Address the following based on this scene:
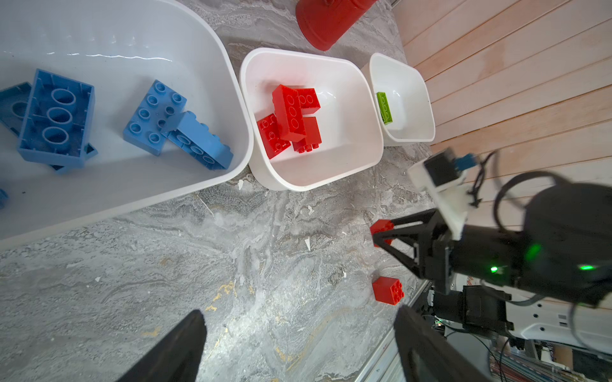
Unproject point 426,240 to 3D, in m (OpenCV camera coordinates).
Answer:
(0.150, 0.050, 0.254)

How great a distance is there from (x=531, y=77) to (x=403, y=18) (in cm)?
35.6

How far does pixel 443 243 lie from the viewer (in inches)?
9.27

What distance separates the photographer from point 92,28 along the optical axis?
186mm

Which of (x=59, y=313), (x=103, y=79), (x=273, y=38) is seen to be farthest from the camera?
(x=273, y=38)

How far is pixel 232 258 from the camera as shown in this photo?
0.256 m

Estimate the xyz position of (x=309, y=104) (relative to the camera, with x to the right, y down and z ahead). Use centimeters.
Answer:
(1.5, -13.2, 33.1)

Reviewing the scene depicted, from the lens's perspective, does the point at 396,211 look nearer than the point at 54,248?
No

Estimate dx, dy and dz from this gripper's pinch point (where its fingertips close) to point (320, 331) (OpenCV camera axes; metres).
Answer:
(0.030, 0.137, 0.220)

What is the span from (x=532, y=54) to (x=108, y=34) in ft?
2.557

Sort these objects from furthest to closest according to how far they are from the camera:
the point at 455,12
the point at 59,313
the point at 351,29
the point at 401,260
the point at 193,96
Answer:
the point at 455,12
the point at 351,29
the point at 401,260
the point at 193,96
the point at 59,313

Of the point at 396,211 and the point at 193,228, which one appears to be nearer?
the point at 193,228

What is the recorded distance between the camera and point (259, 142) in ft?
0.742

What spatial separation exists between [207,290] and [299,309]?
13.0cm

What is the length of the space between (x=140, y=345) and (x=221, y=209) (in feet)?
0.456

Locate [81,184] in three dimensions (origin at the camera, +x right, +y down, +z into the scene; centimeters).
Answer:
(-19.1, -0.9, 18.6)

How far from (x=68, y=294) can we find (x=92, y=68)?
0.191 meters

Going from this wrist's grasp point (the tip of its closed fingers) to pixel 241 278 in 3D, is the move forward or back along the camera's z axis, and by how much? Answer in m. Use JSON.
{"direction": "forward", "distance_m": 0.164}

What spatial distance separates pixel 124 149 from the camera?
210 mm

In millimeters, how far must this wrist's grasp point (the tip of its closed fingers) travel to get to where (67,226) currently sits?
157

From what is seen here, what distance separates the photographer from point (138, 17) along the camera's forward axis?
19.4cm

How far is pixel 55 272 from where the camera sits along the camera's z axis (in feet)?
0.568

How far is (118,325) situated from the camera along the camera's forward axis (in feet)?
0.625

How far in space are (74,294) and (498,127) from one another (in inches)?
33.21

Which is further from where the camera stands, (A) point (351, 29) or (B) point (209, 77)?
(A) point (351, 29)

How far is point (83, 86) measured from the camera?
17.5 cm

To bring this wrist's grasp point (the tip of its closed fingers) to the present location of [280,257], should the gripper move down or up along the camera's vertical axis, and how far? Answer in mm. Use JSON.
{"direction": "down", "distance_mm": 29}
